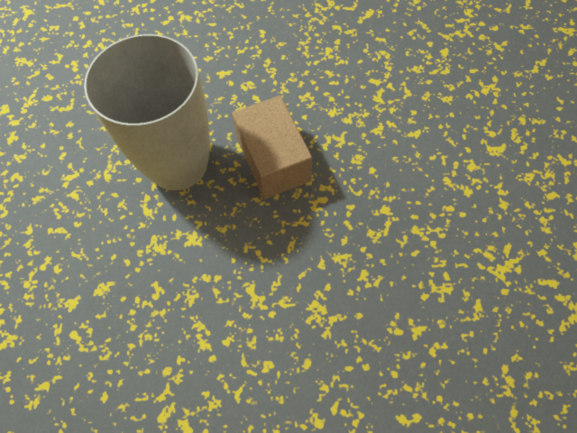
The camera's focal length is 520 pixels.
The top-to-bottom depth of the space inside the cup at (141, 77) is 12.3 cm.
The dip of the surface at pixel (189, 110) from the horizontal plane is 90 deg.
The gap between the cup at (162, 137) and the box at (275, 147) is 2.5 cm.
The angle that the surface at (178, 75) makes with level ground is 88 deg.
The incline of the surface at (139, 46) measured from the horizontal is 90 deg.
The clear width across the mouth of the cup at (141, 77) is 8.2 cm.
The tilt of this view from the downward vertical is 24 deg.
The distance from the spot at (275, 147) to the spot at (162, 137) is 10.7 cm.
